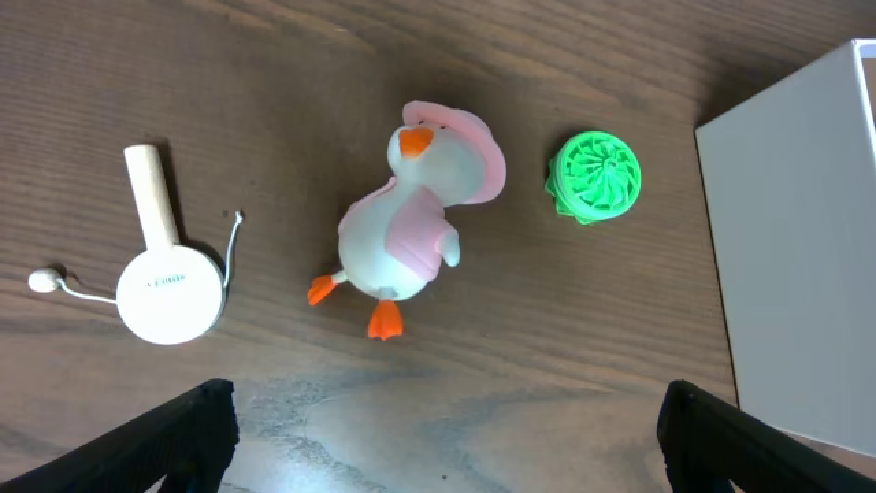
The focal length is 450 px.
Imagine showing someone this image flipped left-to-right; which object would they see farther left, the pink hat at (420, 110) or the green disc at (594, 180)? the green disc
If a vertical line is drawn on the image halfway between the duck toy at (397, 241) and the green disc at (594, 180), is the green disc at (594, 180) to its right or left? right
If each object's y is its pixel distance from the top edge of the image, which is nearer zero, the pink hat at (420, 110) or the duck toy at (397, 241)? the pink hat
